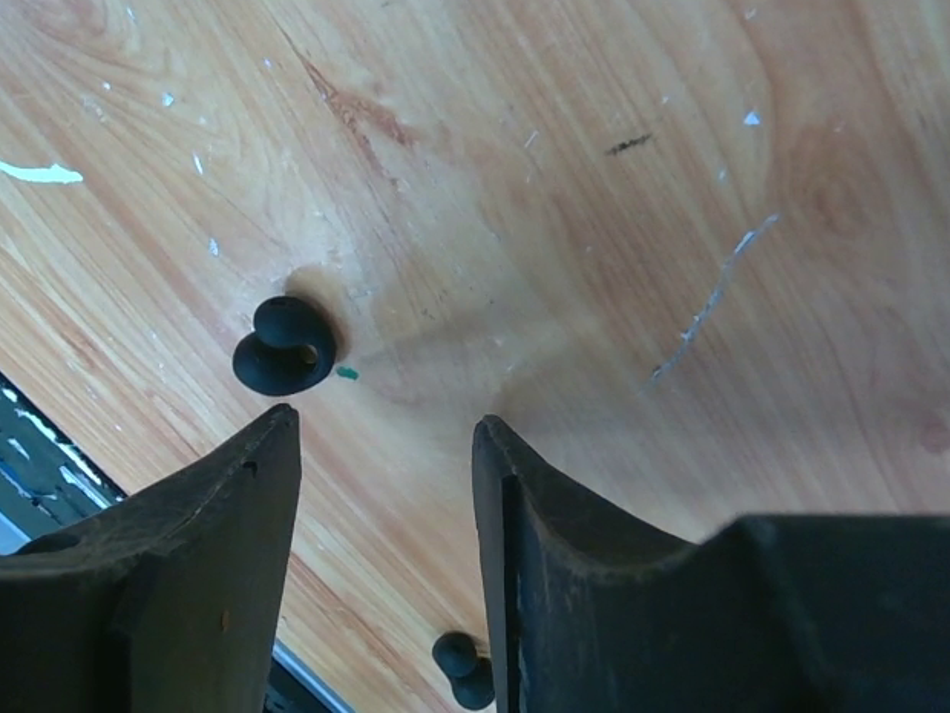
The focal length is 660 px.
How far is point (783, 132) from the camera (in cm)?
9.2
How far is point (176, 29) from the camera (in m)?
0.12
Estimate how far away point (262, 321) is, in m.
0.15
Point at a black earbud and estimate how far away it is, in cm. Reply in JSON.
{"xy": [284, 356], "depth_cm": 15.8}
